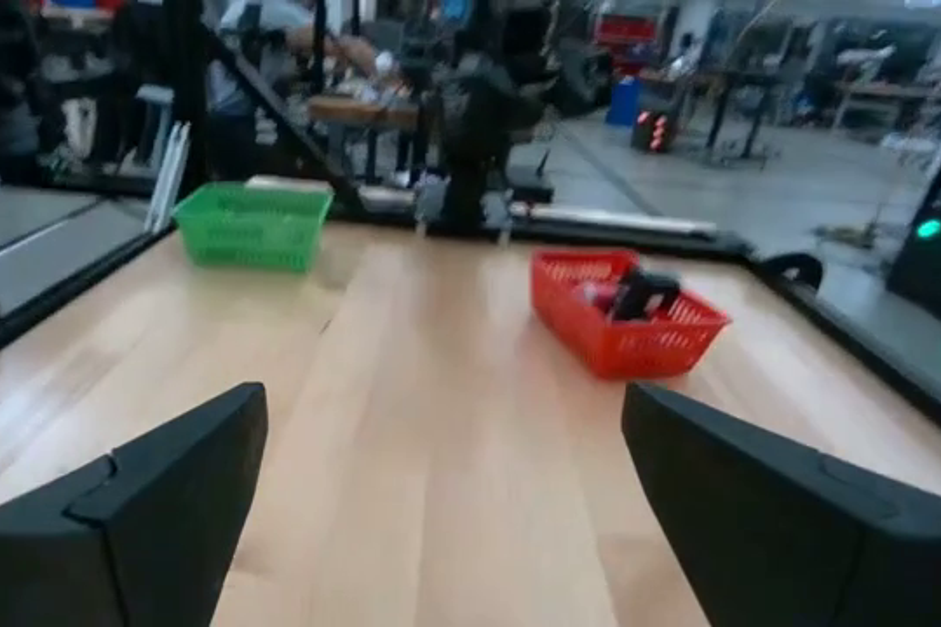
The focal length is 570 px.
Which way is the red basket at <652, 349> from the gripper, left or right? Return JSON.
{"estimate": "right"}
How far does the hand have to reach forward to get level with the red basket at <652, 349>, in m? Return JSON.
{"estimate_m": 0.307}
